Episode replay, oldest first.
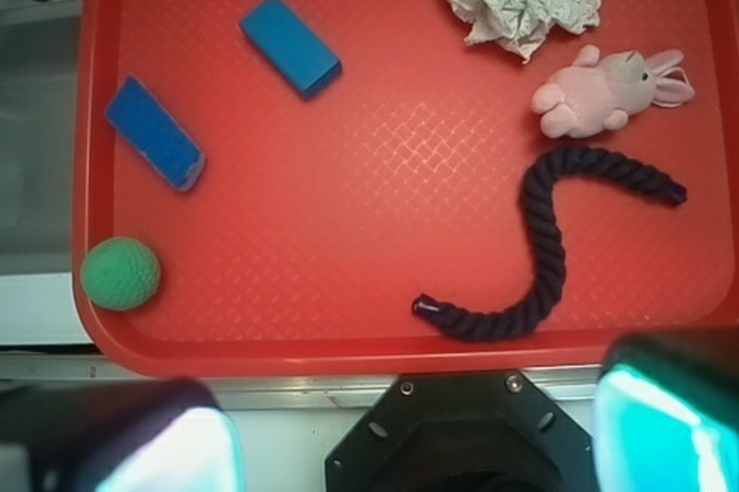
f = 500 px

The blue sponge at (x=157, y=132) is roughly 27 millimeters across.
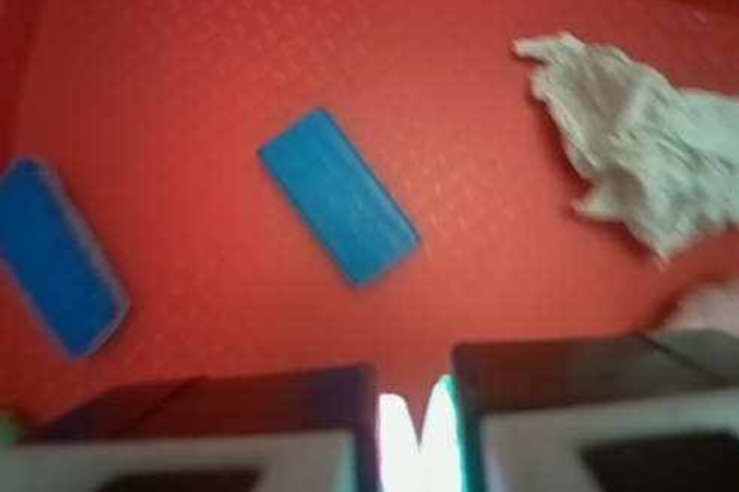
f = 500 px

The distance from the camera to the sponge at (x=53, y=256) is 166 millimeters.
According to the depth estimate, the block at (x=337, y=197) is 176 millimeters from the camera.
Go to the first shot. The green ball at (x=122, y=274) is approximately 42 millimeters in width.
